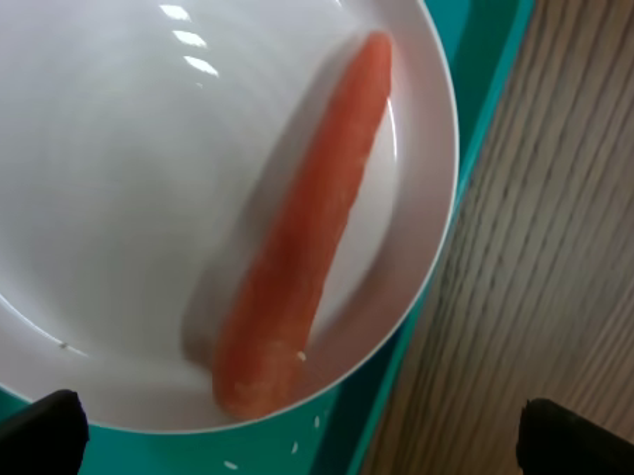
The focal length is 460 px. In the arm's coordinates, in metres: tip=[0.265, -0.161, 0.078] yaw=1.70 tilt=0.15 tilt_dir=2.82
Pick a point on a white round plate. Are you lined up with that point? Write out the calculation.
White round plate: at (82, 128)
Going straight down, the gripper lands at: (288, 292)
Error right in the image ≈ -0.068 m
Error up in the image ≈ 0.053 m
Image right, in the arm's axes = (cos(yaw), sin(yaw)) = (cos(1.70), sin(1.70)) = (-0.129, 0.992)
Image up, in the arm's axes = (-sin(yaw), cos(yaw)) = (-0.992, -0.129)
Move = error right × image right + error up × image up = -0.068 × (-0.129, 0.992) + 0.053 × (-0.992, -0.129) = (-0.044, -0.074) m
New position = tip + move = (0.265, -0.161) + (-0.044, -0.074) = (0.221, -0.235) m
Length of the move = √((-0.044)² + (-0.074)²) = 0.086 m
Lined up (within 0.02 m)? 0.086 ≥ 0.02, so no
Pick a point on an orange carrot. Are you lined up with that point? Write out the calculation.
Orange carrot: at (266, 329)
Going straight down, the gripper lands at: (288, 292)
Error right in the image ≈ -0.007 m
Error up in the image ≈ -0.010 m
Image right, in the arm's axes = (cos(yaw), sin(yaw)) = (cos(1.70), sin(1.70)) = (-0.129, 0.992)
Image up, in the arm's axes = (-sin(yaw), cos(yaw)) = (-0.992, -0.129)
Move = error right × image right + error up × image up = -0.007 × (-0.129, 0.992) + (-0.010) × (-0.992, -0.129) = (0.011, -0.006) m
New position = tip + move = (0.265, -0.161) + (0.011, -0.006) = (0.276, -0.167) m
Length of the move = √(0.011² + (-0.006)²) = 0.013 m
Lined up (within 0.02 m)? 0.013 < 0.02, so yes
